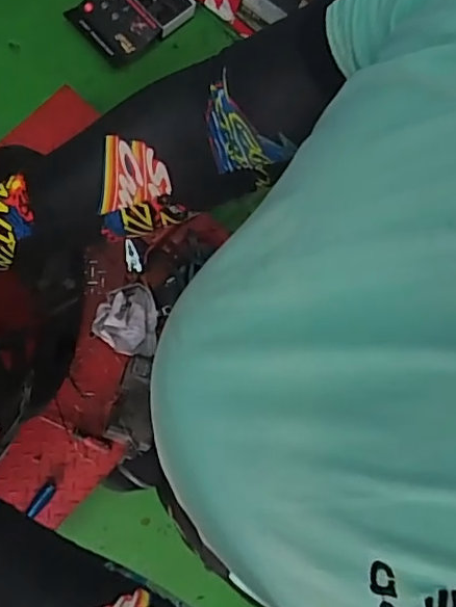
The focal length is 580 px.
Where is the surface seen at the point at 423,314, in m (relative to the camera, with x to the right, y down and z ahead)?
(0.067, 0.002, 0.225)

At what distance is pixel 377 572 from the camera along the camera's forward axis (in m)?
0.21

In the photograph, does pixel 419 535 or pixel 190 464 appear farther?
pixel 190 464

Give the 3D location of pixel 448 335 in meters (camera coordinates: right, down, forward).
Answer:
(0.072, 0.009, 0.217)

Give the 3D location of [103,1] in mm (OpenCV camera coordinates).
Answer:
(-335, -814, 1458)

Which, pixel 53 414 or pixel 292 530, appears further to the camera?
pixel 53 414

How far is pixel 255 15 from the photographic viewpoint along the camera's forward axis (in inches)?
58.85

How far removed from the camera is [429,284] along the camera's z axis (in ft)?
0.74

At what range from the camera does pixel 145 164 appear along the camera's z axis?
1.293ft

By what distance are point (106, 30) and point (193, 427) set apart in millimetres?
1412

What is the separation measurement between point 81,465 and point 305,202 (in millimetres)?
1061

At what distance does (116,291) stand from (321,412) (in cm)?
101.9

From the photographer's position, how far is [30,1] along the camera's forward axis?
1409 millimetres

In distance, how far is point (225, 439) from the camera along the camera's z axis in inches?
12.36

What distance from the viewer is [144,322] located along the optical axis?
1250mm

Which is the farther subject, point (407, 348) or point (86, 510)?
point (86, 510)

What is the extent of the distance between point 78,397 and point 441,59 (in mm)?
1120

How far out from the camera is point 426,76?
0.23m

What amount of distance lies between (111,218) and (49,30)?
129.9 cm

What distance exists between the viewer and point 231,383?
0.32 m

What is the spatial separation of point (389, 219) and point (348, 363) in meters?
0.06

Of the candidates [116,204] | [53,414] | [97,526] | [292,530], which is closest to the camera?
[292,530]

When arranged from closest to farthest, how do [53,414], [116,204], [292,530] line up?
[292,530]
[116,204]
[53,414]
